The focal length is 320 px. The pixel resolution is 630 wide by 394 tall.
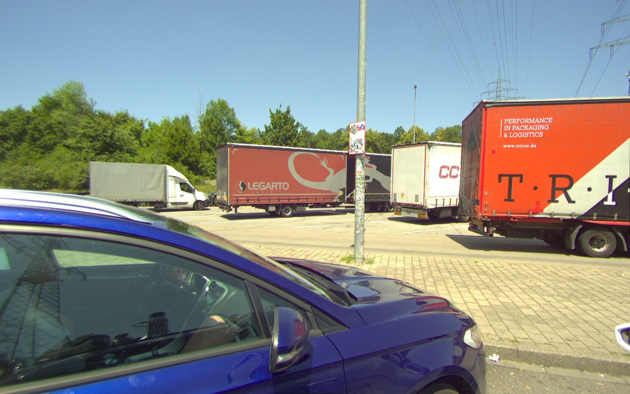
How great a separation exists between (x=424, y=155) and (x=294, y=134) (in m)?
31.2

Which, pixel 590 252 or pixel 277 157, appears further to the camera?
pixel 277 157

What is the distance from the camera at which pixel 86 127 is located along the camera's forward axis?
35.8 m

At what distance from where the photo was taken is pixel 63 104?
39.2 metres

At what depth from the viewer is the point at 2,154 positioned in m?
36.9

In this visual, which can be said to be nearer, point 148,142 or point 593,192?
point 593,192

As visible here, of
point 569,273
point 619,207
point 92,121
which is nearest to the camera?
point 569,273

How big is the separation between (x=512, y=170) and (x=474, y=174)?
953 mm

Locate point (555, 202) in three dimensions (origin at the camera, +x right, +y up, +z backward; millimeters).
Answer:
(6342, -70, -8595)

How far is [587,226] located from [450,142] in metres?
4.37

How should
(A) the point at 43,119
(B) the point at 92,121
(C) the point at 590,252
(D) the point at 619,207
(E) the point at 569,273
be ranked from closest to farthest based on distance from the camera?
(E) the point at 569,273 → (D) the point at 619,207 → (C) the point at 590,252 → (B) the point at 92,121 → (A) the point at 43,119

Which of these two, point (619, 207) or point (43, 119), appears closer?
point (619, 207)

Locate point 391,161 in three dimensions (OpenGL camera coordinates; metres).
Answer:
(4.05, 2.02, -17.67)

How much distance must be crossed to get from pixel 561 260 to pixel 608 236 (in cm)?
248

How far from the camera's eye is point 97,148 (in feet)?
118

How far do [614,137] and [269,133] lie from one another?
3892cm

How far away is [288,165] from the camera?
62.5ft

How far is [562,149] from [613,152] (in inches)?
44.6

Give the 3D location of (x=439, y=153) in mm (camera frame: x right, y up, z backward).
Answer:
(6128, 2223, -16219)

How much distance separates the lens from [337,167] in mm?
20853

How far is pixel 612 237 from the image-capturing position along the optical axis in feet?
28.1

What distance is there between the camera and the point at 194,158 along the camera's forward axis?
3898 centimetres

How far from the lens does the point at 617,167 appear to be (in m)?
8.36
